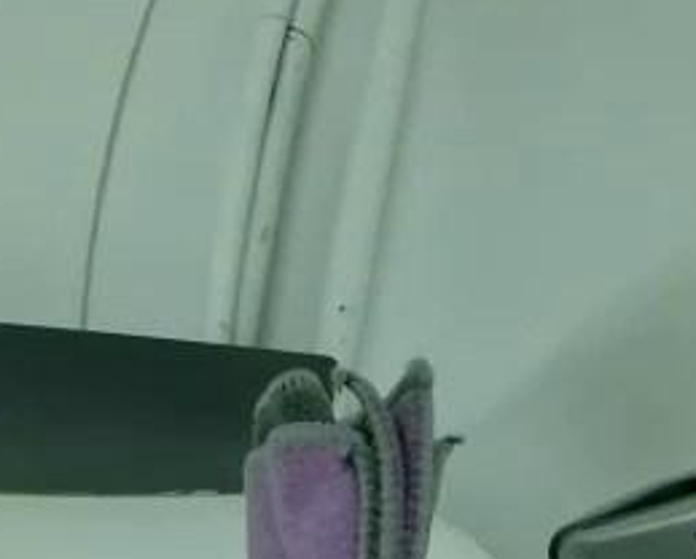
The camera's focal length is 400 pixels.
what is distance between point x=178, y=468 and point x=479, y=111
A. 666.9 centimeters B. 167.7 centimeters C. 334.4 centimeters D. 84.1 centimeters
D
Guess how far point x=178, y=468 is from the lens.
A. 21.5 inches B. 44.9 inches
A
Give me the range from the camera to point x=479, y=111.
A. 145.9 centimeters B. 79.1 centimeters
B
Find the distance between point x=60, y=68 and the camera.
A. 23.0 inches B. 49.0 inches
A
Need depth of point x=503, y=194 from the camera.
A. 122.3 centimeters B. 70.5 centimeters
B
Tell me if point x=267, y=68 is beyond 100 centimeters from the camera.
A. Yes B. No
B
